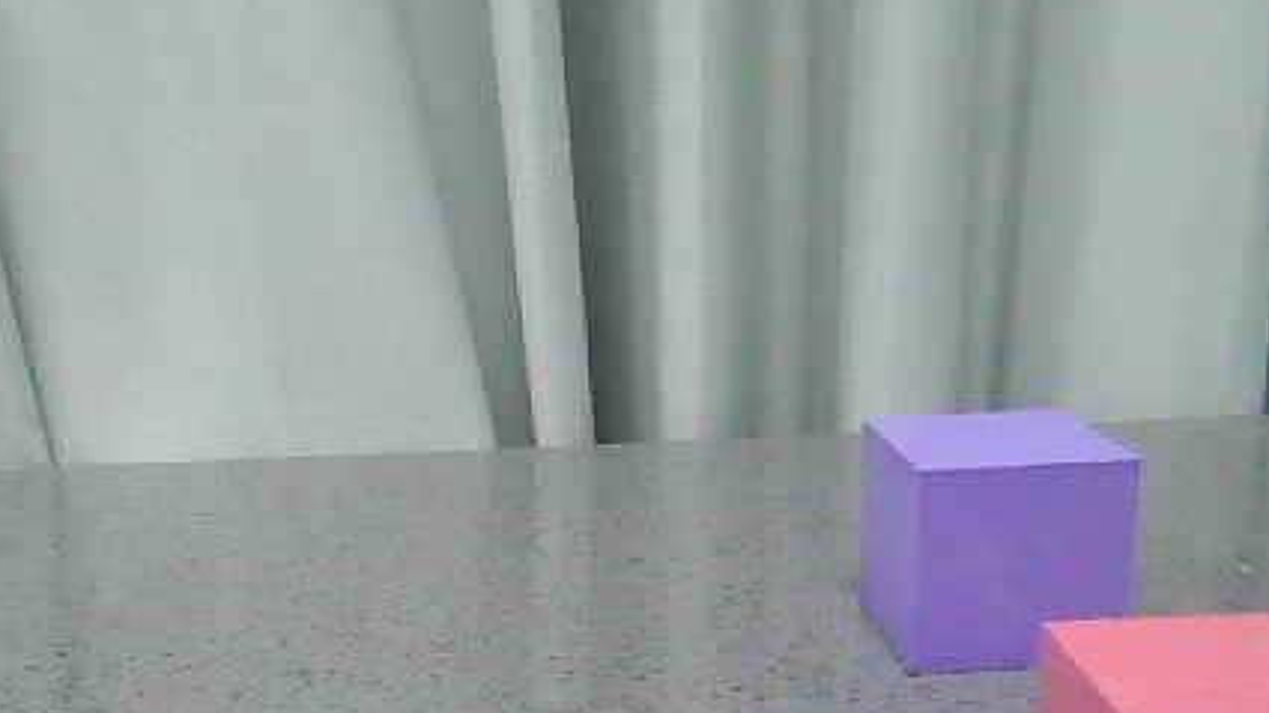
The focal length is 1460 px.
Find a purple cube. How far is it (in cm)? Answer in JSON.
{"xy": [998, 514], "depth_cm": 39.3}
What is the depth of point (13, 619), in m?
0.477
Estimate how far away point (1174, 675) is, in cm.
26.0
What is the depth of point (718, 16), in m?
0.600
